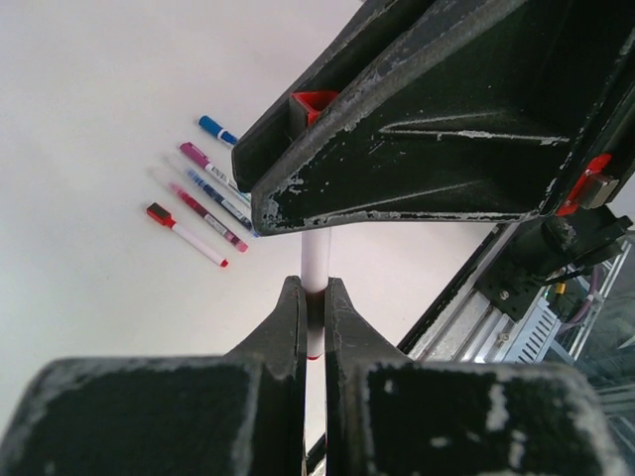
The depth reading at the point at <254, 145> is 10.0 cm.
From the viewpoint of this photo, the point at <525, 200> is 10.5 cm away.
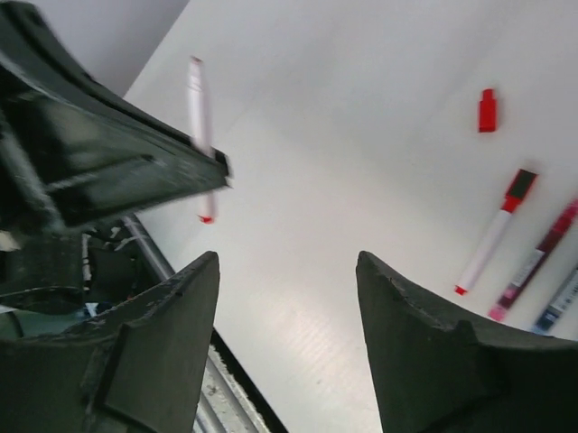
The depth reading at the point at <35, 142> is 15.3 cm.
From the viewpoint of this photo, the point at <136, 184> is 17.3 cm away.
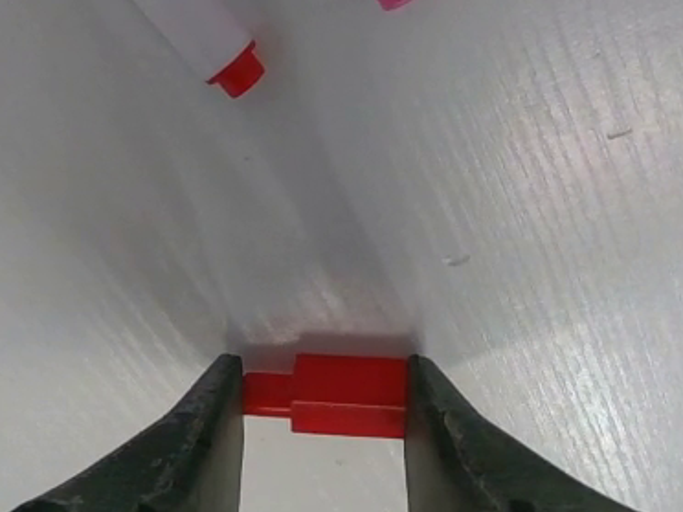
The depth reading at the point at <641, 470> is 16.2 cm.
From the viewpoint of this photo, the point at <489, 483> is 8.2 cm away.
